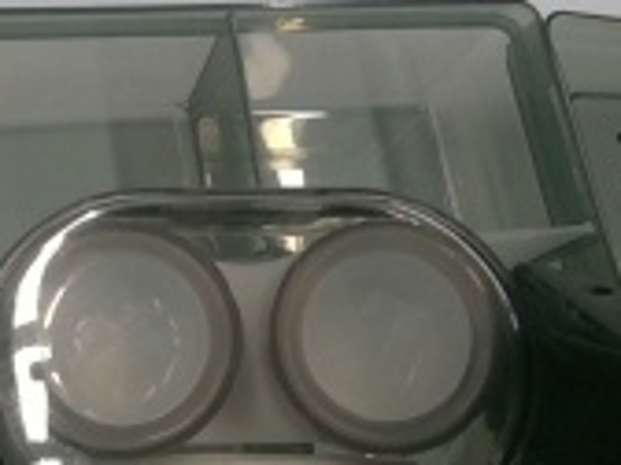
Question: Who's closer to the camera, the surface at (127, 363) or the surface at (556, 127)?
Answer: surface at (127, 363)

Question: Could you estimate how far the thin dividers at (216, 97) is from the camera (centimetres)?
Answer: 15.9

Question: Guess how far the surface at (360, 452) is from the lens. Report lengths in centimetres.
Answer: 7.6

